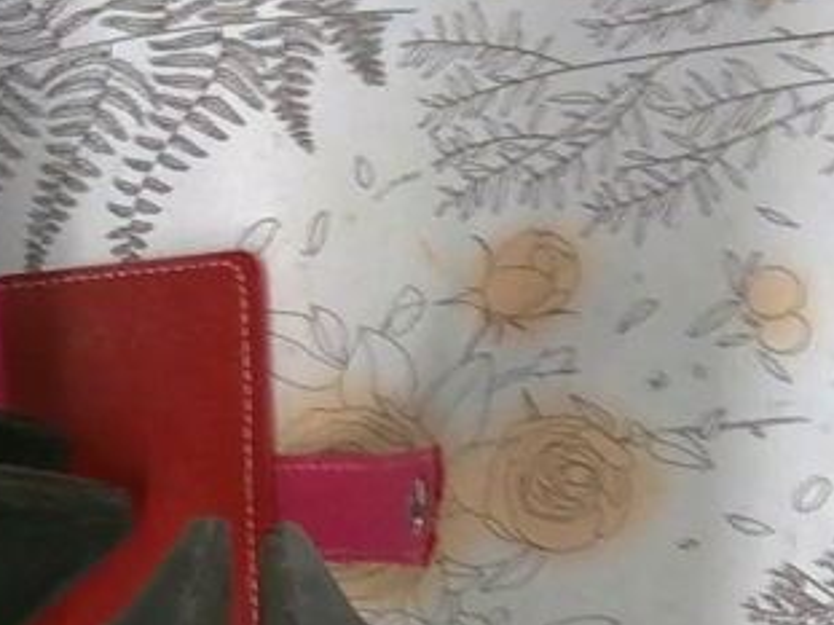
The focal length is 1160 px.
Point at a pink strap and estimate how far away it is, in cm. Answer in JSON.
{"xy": [360, 500], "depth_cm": 22.5}
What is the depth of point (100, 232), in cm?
25.0
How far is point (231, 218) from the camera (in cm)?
24.2
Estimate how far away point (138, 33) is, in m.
0.250
